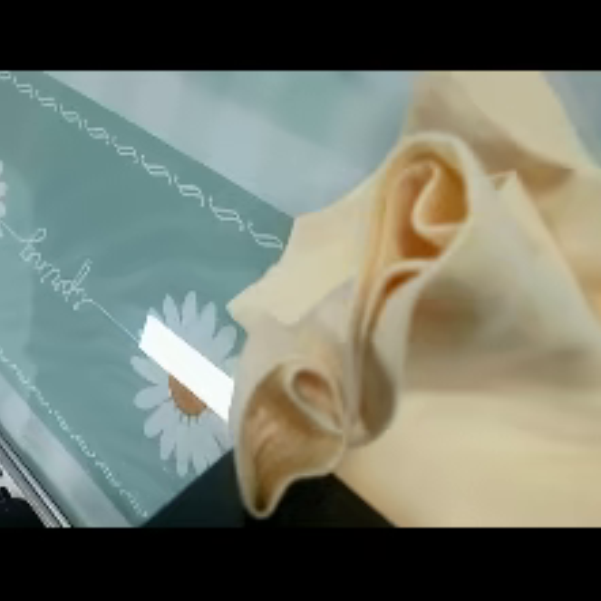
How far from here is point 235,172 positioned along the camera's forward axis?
1.241ft

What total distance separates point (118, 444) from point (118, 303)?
11.5 centimetres

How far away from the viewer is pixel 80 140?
1.558 ft

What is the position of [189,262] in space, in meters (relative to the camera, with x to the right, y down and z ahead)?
(-0.074, -0.025, 0.412)

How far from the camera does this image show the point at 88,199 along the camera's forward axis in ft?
1.56

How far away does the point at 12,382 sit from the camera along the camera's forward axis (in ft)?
1.92

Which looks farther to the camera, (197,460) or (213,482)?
(197,460)

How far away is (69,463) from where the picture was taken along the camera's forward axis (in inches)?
21.05

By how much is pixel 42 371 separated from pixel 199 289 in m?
0.23

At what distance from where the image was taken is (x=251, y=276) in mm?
377

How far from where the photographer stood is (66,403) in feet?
1.73

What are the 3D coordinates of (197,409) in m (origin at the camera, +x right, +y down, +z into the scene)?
(-0.071, 0.075, 0.422)

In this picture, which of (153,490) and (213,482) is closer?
(213,482)

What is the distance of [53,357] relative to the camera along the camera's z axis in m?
0.53

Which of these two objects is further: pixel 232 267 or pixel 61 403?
pixel 61 403

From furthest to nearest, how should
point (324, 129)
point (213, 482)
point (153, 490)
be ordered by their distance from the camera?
point (153, 490) → point (324, 129) → point (213, 482)

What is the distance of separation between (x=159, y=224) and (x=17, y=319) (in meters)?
0.23

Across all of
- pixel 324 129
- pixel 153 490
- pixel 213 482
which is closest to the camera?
pixel 213 482

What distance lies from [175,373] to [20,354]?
22.3 cm

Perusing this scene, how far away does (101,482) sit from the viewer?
1.655 ft

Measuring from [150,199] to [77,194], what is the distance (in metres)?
0.09

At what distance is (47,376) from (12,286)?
0.09 metres

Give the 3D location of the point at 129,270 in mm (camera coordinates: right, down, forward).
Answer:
(-126, -22, 452)
